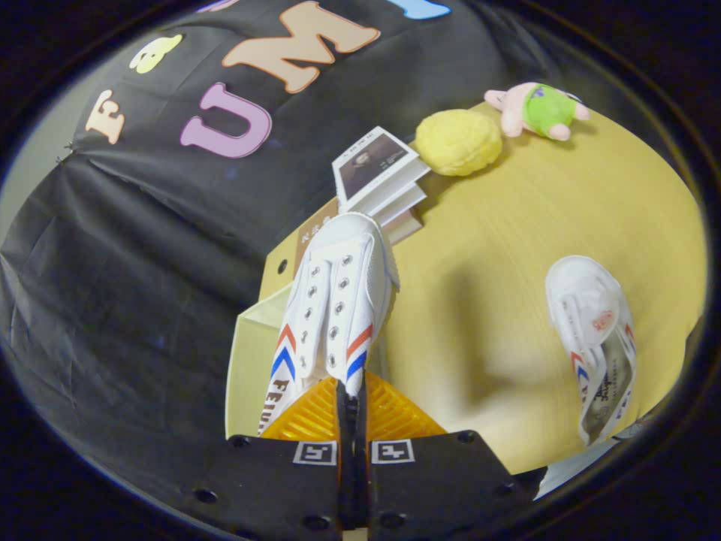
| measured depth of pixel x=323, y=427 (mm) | 83 |
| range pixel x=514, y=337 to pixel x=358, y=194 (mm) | 343 |
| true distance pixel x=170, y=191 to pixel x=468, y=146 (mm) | 1081 |
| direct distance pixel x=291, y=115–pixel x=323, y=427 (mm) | 838 |
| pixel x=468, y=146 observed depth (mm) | 329 |
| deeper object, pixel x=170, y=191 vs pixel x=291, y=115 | pixel x=170, y=191 |
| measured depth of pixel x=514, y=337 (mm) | 254 |
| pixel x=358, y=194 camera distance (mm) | 401 |
